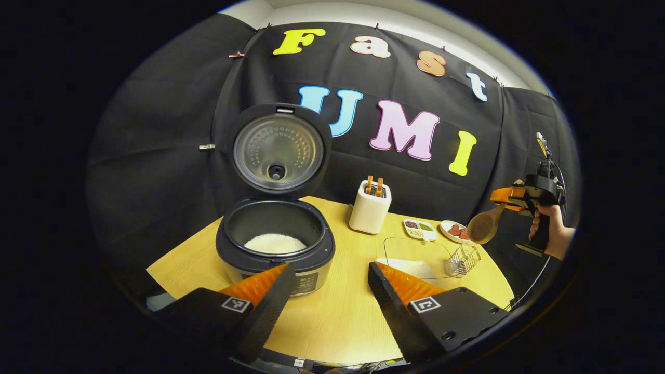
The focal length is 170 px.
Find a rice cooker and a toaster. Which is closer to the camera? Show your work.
Rice cooker: at (275, 249), depth ~ 36.4 cm
Toaster: at (370, 208), depth ~ 56.1 cm
Comparison: 36.4 < 56.1
Closer to the camera: rice cooker
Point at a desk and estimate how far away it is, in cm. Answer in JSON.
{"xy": [338, 311], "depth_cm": 27.1}
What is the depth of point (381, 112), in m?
0.720
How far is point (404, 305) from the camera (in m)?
0.069
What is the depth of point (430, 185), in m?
0.806
